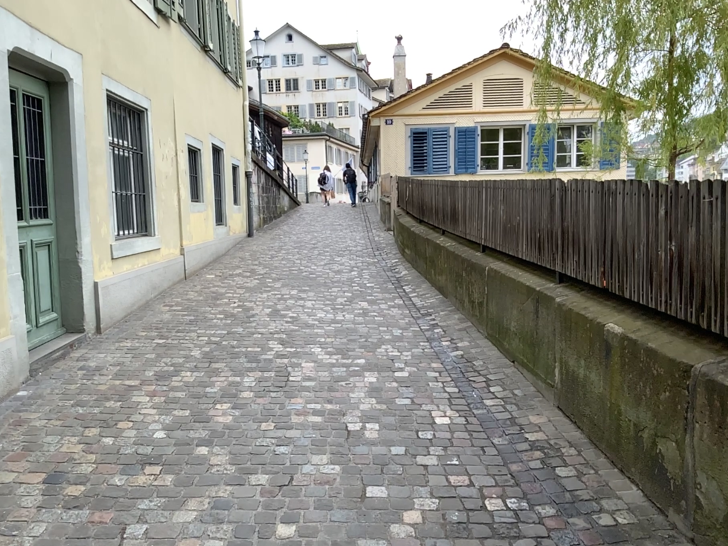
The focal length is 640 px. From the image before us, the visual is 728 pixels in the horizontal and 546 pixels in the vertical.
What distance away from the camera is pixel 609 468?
3061 millimetres

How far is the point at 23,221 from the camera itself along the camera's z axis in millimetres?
4452

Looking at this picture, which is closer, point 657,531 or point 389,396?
point 657,531

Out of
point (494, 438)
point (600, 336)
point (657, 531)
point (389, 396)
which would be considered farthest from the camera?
point (389, 396)

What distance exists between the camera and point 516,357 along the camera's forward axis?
15.0ft

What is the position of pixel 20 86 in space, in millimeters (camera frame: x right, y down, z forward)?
(-2448, -1325, 4538)

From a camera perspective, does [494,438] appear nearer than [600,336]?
No

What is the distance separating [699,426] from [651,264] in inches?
30.7

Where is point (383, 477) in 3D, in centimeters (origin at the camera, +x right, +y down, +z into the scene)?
(9, 96, 301)

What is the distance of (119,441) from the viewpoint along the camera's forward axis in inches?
130

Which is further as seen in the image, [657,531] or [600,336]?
[600,336]

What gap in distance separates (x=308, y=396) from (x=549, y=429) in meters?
1.48

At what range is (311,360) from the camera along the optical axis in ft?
15.9

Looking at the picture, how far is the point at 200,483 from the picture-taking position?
2906mm

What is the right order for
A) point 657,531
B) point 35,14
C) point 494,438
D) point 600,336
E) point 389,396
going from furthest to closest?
1. point 35,14
2. point 389,396
3. point 494,438
4. point 600,336
5. point 657,531

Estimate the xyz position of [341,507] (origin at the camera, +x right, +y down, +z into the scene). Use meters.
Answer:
(-0.09, 1.00, 2.73)

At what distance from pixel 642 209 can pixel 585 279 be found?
79 centimetres

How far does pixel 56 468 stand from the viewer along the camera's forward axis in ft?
9.81

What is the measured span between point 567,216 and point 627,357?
3.75ft

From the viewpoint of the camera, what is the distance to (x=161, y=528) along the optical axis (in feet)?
8.32

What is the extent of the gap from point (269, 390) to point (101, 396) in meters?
1.03

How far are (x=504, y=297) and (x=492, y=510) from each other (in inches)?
94.3

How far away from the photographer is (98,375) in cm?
435
